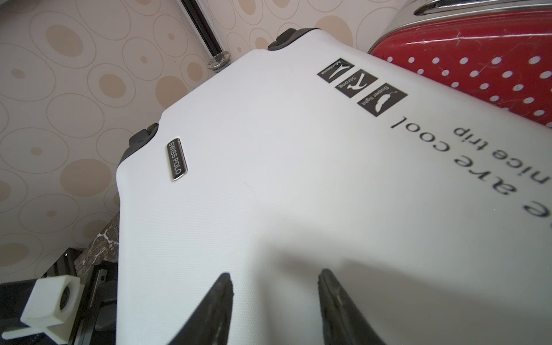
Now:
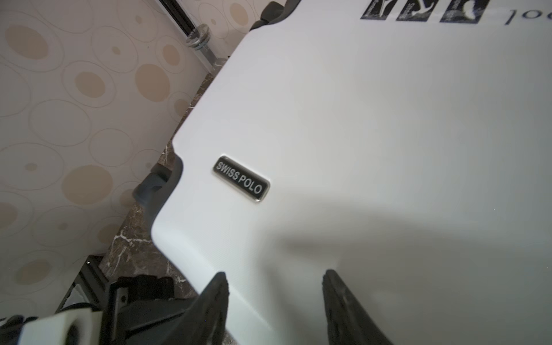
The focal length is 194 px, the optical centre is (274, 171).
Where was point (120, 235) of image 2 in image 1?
[103, 234]
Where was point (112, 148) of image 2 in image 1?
[118, 147]
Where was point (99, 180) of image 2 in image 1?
[98, 175]
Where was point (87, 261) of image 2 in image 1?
[65, 253]
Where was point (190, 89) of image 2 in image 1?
hidden
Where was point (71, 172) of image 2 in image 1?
[73, 162]
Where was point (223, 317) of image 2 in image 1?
on the gripper
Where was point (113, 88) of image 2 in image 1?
[133, 93]
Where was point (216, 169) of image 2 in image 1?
moved
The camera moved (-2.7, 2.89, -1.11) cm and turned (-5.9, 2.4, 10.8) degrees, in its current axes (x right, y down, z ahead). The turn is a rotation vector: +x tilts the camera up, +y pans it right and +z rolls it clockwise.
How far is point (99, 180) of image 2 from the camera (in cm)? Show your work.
Same point in image 1: (98, 175)
Lens distortion: small
Corrected for the turn = (98, 175) rotated by (5.9, -2.4, -10.8) degrees = (86, 190)
Shift in x = 86 - 99 = -13 px
Pixels from centre = 86 - 274 = -188 px
Depth = (focal length · move right - pixels from centre · move ahead) / shift = (194 · (-2.7) - (-188) · (-1.11)) / (-13) = (-523.8 - 208.68) / (-13) = -732.48 / (-13) = 56.3 cm
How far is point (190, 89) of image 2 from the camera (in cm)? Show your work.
Same point in image 1: hidden, so can't triangulate
Depth ≈ 72.7 cm
